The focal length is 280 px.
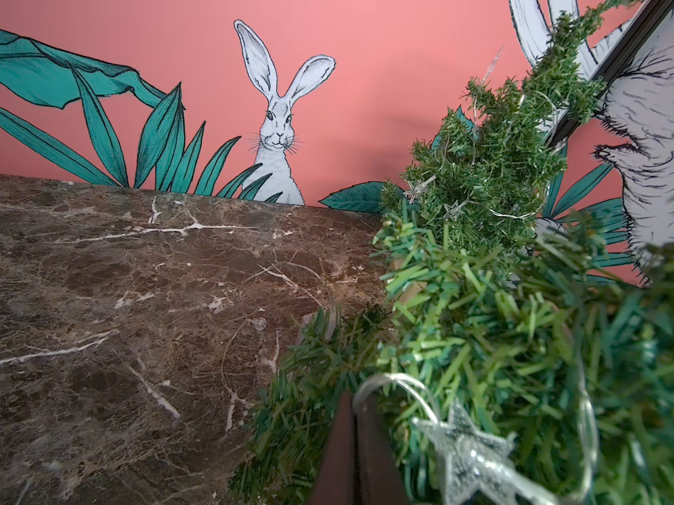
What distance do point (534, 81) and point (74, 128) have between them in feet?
2.205

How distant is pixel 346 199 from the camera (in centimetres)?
70.0

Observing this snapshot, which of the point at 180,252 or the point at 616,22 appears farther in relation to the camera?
the point at 616,22

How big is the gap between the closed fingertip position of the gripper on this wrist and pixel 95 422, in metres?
0.349

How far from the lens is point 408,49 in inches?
19.85

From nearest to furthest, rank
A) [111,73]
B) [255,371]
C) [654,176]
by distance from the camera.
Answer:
[255,371]
[111,73]
[654,176]

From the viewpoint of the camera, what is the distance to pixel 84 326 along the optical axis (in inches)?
14.44

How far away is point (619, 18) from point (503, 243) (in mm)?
565

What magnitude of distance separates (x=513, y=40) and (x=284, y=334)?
668mm

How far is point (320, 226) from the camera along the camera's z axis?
2.020 feet

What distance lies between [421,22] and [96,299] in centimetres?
64.1

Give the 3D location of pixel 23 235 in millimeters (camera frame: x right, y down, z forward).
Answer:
(-437, -23, 425)

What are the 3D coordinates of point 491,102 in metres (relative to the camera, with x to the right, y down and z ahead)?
(0.197, -0.179, 0.343)

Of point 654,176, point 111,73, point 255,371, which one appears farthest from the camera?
point 654,176

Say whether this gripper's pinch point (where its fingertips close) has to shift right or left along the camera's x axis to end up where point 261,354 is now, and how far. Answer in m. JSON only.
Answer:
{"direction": "left", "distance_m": 0.108}

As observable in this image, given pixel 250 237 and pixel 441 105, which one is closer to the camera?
pixel 250 237

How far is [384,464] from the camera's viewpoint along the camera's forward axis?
2.55 inches

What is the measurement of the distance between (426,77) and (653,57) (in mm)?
459

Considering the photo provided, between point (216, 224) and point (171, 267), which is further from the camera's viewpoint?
point (216, 224)

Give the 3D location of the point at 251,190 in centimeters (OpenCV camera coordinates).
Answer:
(-18.3, -12.7, 62.7)

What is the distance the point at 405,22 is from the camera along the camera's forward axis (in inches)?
18.70

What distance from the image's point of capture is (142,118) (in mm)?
491

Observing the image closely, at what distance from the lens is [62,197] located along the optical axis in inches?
19.03

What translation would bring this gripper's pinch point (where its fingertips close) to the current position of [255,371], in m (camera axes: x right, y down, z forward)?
(-0.111, 0.098, 0.286)

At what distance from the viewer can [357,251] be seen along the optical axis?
1.956 ft

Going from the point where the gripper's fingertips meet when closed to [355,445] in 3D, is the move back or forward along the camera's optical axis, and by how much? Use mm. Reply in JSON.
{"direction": "back", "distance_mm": 21}
